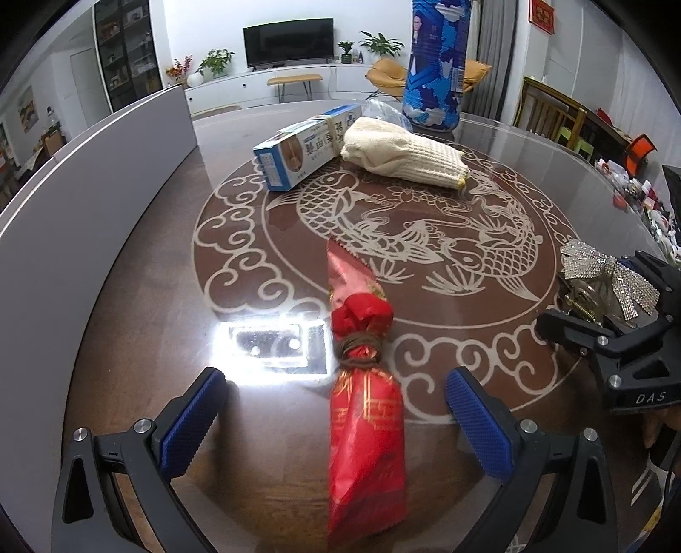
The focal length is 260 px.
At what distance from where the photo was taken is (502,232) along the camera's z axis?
0.576 feet

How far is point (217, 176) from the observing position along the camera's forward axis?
0.749ft

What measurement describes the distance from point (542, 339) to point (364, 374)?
0.121 m

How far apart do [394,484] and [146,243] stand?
0.761 feet

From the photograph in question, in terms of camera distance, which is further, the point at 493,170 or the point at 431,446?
the point at 493,170

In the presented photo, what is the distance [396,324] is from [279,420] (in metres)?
0.074

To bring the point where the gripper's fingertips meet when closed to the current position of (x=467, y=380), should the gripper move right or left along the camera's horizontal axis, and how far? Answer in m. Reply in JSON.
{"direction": "right", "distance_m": 0.055}

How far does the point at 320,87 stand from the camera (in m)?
1.977

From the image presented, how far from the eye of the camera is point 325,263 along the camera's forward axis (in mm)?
156

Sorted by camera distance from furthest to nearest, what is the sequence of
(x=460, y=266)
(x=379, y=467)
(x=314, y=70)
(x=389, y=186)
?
(x=314, y=70) → (x=389, y=186) → (x=460, y=266) → (x=379, y=467)

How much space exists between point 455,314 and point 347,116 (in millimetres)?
216

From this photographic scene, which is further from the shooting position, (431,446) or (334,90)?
(334,90)

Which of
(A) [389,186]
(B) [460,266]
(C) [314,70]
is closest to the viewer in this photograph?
(B) [460,266]

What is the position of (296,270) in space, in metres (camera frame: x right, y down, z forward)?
(-0.022, -0.014, 0.153)

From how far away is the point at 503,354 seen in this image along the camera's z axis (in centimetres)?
11.9

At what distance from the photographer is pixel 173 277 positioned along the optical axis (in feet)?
0.500

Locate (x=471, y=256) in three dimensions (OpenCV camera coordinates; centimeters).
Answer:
(9.3, -2.5, 16.0)

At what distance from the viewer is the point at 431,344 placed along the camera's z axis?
0.125m

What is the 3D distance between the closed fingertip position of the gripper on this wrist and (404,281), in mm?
60

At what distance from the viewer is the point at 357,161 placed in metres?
0.203

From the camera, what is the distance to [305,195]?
198mm

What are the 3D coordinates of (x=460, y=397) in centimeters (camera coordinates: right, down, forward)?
(5.2, 4.2, 9.3)

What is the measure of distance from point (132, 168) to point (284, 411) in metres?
0.242

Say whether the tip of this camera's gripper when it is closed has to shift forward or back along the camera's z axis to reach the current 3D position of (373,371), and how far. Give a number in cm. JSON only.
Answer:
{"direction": "back", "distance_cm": 3.7}

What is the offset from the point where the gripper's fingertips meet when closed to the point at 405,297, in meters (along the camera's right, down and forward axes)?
(0.039, -0.033, 0.011)

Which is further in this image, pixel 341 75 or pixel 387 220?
pixel 341 75

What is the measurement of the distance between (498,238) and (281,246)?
162 mm
